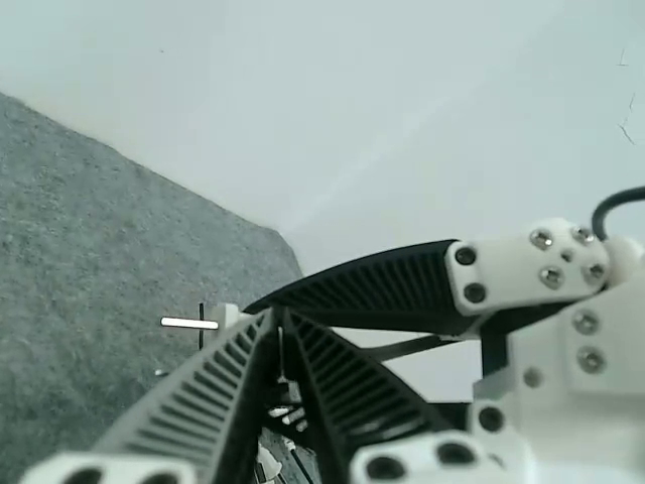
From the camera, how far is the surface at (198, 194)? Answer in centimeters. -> Approximately 60 cm.
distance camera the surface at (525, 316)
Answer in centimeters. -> 12 cm.
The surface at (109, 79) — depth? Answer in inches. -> 17 in.
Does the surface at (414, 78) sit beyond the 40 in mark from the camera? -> no
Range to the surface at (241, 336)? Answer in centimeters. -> It's about 11 cm away.
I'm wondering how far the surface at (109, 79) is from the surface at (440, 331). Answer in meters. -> approx 0.43 m
